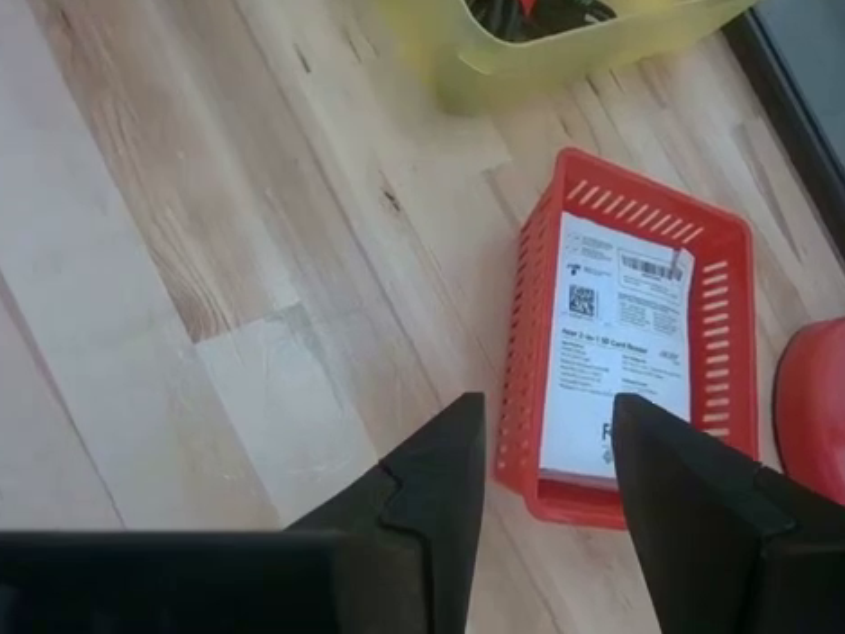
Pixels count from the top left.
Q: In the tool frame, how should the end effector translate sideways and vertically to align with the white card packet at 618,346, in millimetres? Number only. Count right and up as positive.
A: [44, -50]
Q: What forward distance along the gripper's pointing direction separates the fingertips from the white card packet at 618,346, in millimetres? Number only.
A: 144
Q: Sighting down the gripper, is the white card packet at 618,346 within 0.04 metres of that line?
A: No.
